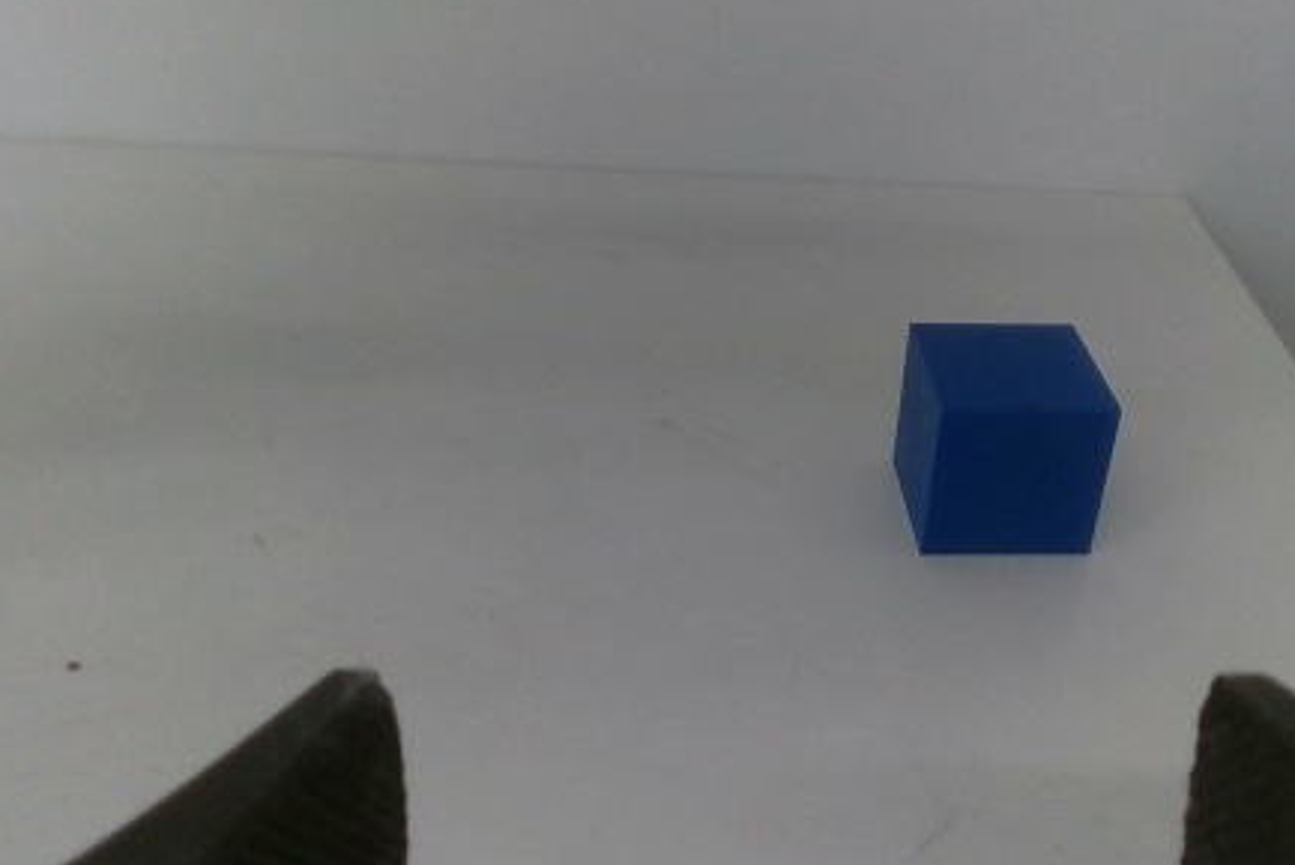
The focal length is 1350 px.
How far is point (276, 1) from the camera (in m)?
0.622
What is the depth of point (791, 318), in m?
0.529
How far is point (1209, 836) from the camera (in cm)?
11.3
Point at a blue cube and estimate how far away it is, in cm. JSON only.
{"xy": [1009, 405], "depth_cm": 38.0}
